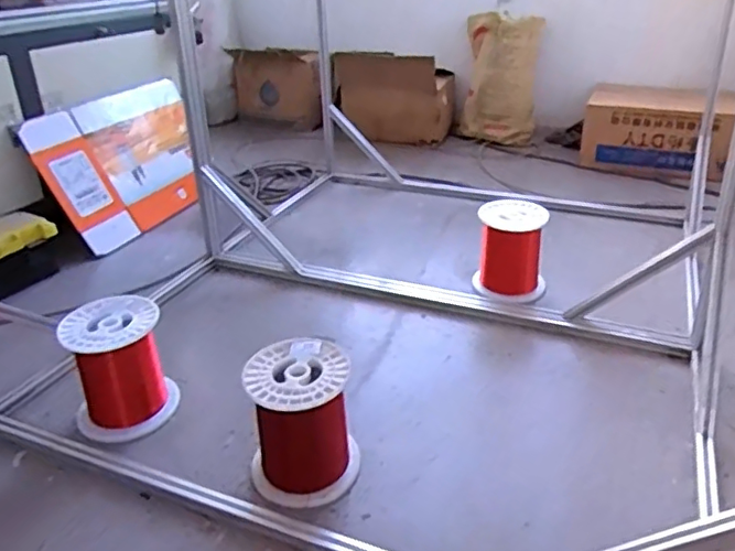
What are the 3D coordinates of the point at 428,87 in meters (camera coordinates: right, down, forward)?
(0.279, -0.861, 2.791)

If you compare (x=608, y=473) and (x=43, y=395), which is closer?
(x=608, y=473)

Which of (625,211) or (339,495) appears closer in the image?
(339,495)

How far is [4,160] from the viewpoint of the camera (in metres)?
1.966

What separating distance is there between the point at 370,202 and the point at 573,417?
3.851 ft

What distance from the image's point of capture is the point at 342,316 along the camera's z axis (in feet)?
5.668

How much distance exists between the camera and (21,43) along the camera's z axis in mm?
1957

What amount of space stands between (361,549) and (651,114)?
2.073 metres

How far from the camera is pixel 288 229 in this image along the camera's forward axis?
2.146 metres

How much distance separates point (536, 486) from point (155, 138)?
1.825 m

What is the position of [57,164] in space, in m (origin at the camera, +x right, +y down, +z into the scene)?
(-0.993, -0.359, 2.023)

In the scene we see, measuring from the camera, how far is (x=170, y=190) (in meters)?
2.303

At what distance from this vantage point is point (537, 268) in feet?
5.836

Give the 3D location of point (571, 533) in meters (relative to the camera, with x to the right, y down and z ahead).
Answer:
(0.357, 0.448, 1.118)

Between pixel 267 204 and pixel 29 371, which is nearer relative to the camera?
pixel 29 371

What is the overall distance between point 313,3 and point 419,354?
1.410 m

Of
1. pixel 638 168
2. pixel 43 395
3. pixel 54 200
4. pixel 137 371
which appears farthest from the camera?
pixel 638 168

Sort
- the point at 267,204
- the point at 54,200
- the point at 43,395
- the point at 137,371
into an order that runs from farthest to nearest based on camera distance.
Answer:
the point at 267,204
the point at 54,200
the point at 43,395
the point at 137,371

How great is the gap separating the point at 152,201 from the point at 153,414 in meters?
1.072

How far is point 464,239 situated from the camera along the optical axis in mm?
2027

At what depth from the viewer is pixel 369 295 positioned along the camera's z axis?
181.6 cm

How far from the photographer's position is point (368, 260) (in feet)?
6.704

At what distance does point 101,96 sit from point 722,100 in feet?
6.707
